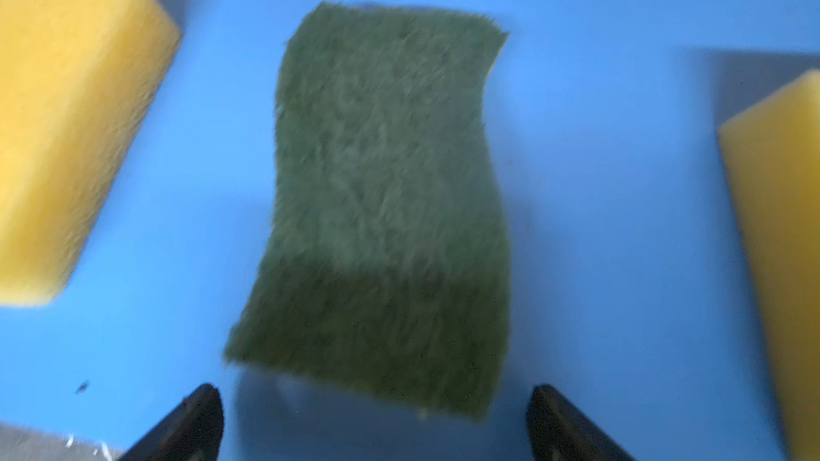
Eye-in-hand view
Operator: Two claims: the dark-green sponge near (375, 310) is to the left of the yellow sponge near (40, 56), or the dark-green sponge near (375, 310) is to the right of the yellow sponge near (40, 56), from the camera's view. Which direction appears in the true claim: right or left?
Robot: right
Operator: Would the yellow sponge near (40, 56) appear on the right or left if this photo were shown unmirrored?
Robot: left
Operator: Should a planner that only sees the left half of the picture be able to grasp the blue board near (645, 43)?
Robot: no
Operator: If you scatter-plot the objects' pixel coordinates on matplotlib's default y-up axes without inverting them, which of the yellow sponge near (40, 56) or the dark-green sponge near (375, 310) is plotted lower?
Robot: the yellow sponge
